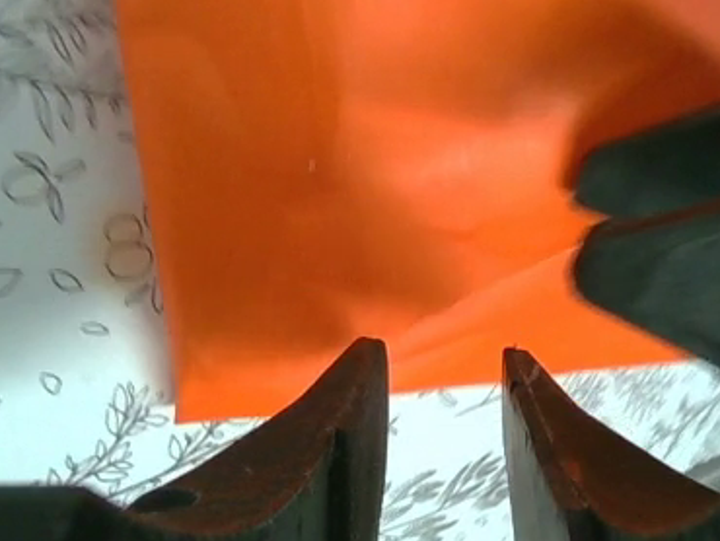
Ignoring sideways offset, the orange paper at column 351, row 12 is ahead of the fingertips along the gripper's pointing direction by 5.0cm.
The lateral move that lines the hand up with the orange paper is 1.8cm left.
